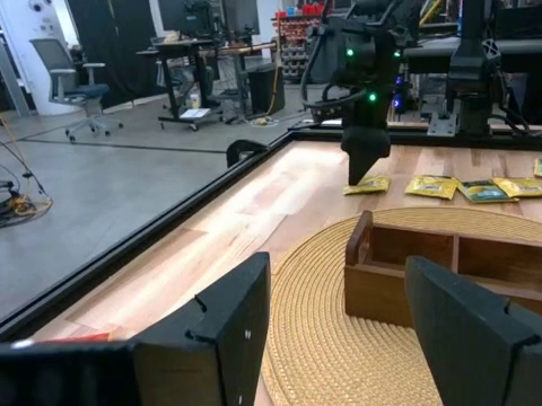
Operator: Distance of pixel column 31, row 321 from the lens (metres)?
Robot: 0.33
Operator: Please compare pixel column 251, row 114 and pixel column 9, row 206 and say which is nearer to the camera.
Robot: pixel column 9, row 206
Operator: Quick one: depth of pixel column 88, row 196 (metres)?
Robot: 2.87
Operator: Is pixel column 200, row 298 less than 0.2 m away from where the picture was taken?
Robot: Yes.
